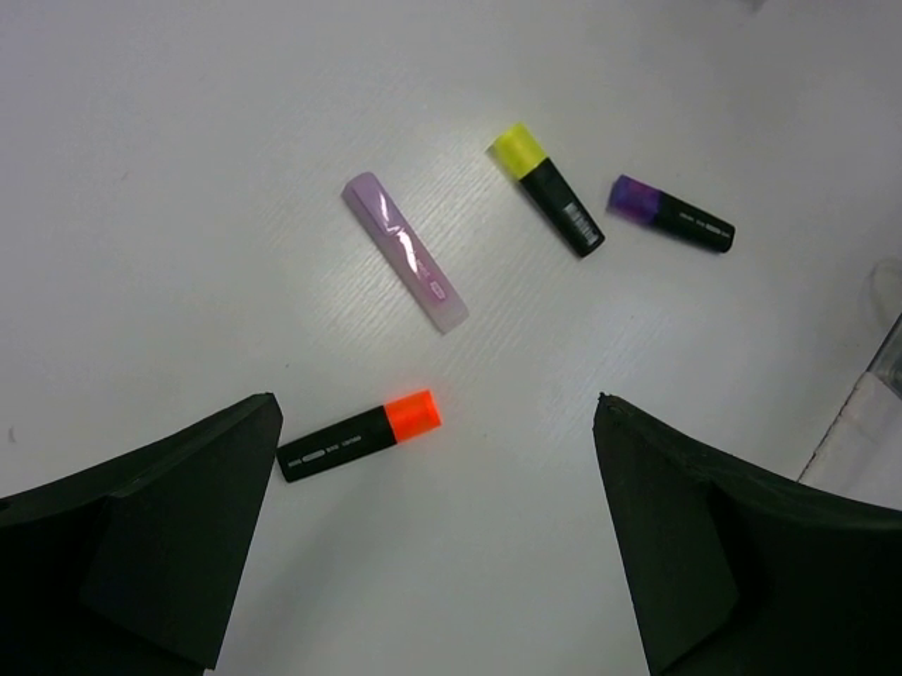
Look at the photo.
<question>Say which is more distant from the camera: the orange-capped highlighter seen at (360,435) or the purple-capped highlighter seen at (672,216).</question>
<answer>the purple-capped highlighter</answer>
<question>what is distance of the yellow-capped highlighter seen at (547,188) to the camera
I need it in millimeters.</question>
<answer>about 386 millimeters</answer>
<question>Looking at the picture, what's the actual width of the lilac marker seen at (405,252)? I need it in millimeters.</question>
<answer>about 25 millimeters</answer>
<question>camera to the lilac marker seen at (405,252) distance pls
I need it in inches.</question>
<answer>about 14 inches</answer>
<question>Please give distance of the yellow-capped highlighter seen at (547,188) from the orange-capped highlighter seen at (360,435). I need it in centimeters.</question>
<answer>about 21 centimeters</answer>
